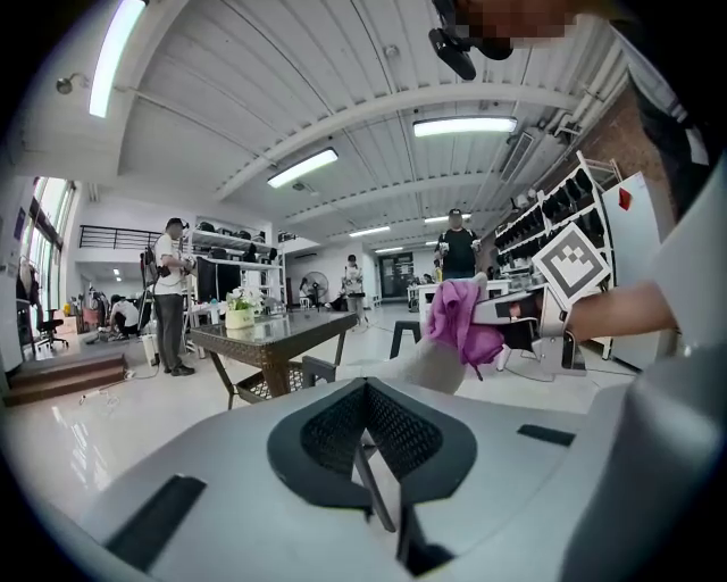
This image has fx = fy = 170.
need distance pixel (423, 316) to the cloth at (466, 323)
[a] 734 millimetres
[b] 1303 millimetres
[b]
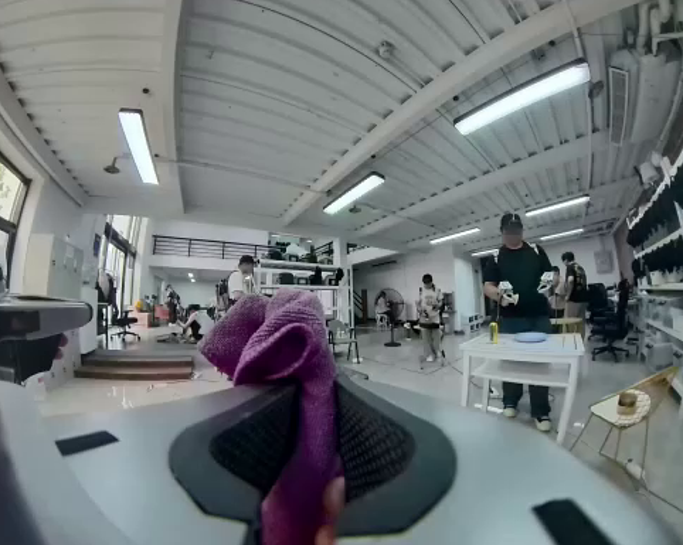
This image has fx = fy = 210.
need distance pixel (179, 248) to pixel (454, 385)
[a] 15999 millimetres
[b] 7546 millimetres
[b]
